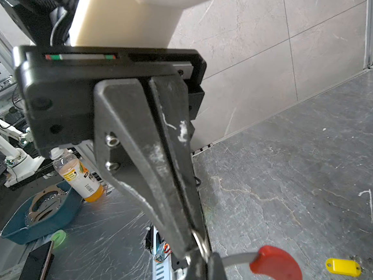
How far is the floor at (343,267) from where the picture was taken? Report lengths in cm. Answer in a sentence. The z-distance from the camera to the floor at (343,267) is 32.5 cm.
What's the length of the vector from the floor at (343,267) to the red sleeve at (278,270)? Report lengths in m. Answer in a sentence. The real-world distance between the floor at (343,267) and the red sleeve at (278,270) is approximately 0.324 m.
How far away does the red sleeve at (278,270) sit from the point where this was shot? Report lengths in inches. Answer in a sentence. In this image, the depth of the red sleeve at (278,270) is roughly 4.2 in.
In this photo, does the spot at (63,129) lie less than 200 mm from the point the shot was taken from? Yep.
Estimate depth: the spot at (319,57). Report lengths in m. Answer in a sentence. Relative to the camera, the spot at (319,57) sits at a depth of 0.706 m.
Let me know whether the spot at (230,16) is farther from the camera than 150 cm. Nope.
